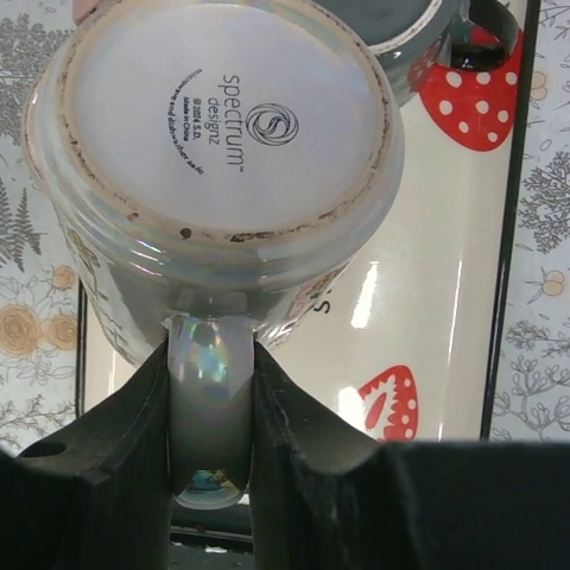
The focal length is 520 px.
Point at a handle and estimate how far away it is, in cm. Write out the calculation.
Position in the image: (210, 343)
Endpoints: (210, 318), (210, 508)
Size in pixels = 508 - 318 = 190 px
True size ≈ 4.5 cm
Depth = focal length · true size / size in pixels = 520 · 4.5 / 190 = 12.3 cm
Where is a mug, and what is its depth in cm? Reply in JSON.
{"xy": [214, 137], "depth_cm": 10.8}
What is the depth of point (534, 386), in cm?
30.9
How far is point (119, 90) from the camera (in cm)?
11.0
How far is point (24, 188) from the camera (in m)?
0.374
